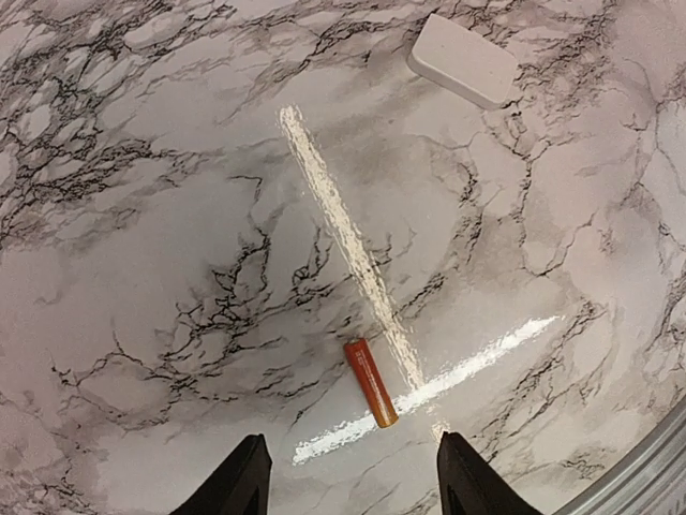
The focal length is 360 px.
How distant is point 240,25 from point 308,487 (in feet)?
0.80

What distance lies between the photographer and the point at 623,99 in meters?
0.18

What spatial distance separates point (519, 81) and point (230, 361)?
211mm

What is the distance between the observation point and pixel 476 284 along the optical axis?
0.17 metres

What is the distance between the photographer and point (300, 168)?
0.16 m

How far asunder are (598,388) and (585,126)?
0.16 m

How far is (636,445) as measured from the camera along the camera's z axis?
174 millimetres

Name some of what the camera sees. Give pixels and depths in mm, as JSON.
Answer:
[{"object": "orange-red battery", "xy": [371, 383], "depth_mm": 153}]

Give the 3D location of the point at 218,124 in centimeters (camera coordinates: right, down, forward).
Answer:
(-6.4, -6.8, 15.8)

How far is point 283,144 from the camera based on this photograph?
0.16 m

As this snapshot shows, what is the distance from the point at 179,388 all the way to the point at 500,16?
272 mm

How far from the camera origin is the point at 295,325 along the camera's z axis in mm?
160

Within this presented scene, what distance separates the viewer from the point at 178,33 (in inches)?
6.19

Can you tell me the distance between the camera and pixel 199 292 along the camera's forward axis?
6.18 inches

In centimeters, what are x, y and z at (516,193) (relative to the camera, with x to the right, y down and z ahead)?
(8.4, -3.6, 16.8)
